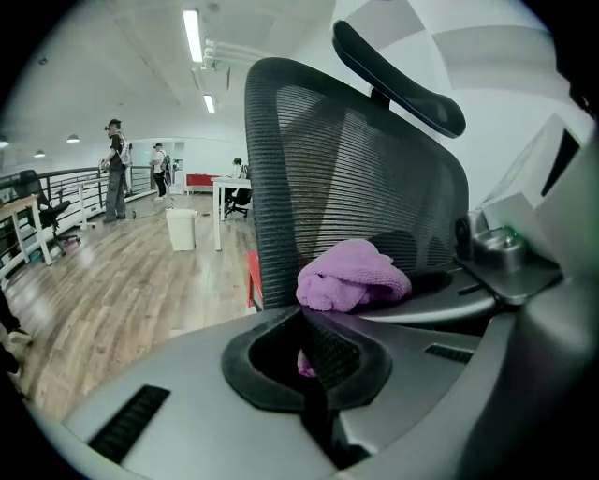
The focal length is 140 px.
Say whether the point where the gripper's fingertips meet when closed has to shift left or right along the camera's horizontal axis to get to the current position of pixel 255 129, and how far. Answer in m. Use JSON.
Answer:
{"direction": "left", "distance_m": 0.050}

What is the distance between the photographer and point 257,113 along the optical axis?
10.9cm

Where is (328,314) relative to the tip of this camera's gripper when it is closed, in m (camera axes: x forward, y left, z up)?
(-0.018, -0.012, -0.002)

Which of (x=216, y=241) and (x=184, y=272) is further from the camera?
(x=216, y=241)

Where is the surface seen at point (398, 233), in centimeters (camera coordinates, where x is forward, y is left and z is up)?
(15.6, -12.4, 0.4)

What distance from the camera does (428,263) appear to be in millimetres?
171

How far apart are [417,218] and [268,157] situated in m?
0.210

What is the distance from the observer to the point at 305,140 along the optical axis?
0.124 metres

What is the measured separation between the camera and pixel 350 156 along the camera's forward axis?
0.141 meters

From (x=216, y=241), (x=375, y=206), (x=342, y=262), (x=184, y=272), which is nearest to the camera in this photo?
(x=342, y=262)

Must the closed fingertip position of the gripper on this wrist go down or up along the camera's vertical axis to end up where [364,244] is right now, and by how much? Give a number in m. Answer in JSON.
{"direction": "up", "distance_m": 0.047}

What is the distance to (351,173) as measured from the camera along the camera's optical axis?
0.461 ft

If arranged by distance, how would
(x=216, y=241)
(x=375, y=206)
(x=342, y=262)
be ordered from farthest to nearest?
(x=216, y=241) → (x=375, y=206) → (x=342, y=262)

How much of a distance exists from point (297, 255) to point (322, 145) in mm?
114

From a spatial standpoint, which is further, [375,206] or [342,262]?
[375,206]

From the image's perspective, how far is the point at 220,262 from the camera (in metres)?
1.358

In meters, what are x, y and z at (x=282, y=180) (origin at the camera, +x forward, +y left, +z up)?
(0.115, 0.015, 0.049)

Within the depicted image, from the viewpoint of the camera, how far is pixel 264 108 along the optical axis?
111mm

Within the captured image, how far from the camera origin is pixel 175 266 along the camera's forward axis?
1114 millimetres

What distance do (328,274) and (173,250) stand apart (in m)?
1.963

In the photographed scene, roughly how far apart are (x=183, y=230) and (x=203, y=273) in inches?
23.43

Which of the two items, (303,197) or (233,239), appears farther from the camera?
(233,239)

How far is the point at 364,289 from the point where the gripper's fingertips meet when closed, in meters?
0.045

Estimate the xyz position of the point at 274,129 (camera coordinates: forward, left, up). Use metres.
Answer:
(0.114, 0.024, 0.103)

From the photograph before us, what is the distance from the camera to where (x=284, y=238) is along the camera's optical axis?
0.373 feet

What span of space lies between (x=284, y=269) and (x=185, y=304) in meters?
1.151

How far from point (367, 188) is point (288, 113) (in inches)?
4.66
